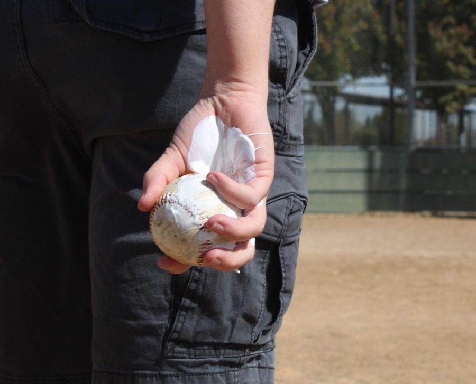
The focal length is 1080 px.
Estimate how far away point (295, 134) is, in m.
1.02
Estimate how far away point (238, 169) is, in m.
0.88
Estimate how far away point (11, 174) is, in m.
1.10
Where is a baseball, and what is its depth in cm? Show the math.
Position in the image: (189, 219)
Edge pixels: (181, 261), (197, 174)
Size in pixels = √((197 - 181)² + (261 - 174)²) = 88 px
True size ≈ 7.2 cm
Depth = focal length · true size / size in pixels = 1080 · 7.2 / 88 = 88.4 cm
